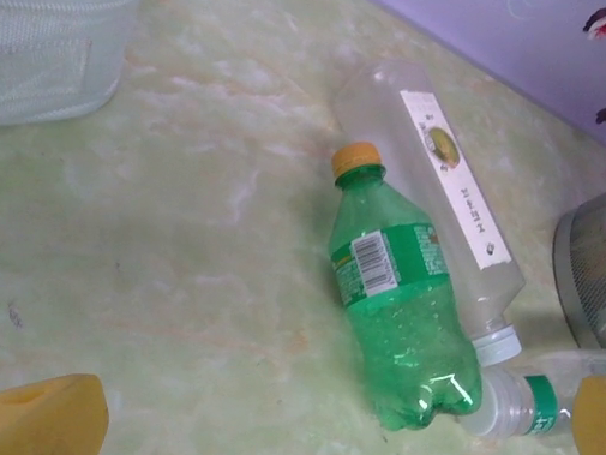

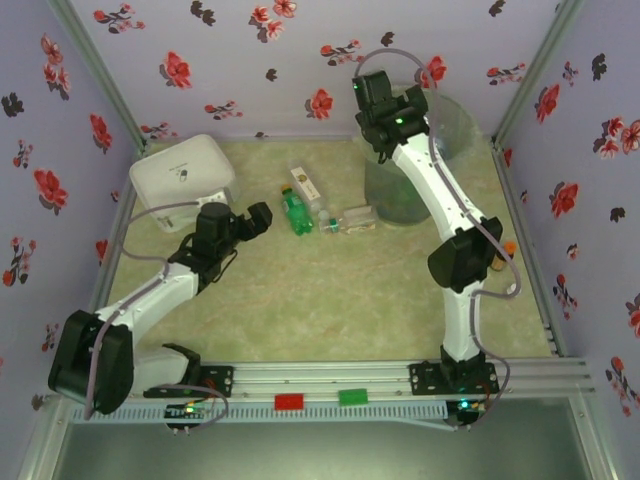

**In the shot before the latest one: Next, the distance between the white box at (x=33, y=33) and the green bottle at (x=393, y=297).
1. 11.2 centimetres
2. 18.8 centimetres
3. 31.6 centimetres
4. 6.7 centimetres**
2

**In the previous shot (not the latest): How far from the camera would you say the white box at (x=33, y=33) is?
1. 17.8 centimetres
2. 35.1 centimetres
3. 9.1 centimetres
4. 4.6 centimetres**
1

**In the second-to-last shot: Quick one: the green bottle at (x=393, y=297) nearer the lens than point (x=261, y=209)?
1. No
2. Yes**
2

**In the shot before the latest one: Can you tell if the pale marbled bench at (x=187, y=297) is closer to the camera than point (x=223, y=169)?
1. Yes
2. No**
1

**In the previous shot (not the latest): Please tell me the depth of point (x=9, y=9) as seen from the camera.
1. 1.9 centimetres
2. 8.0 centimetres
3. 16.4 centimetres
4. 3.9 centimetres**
3

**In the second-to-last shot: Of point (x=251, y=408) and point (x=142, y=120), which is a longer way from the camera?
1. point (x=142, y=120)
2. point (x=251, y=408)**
1

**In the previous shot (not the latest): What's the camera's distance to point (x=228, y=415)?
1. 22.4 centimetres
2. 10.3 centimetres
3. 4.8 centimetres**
1

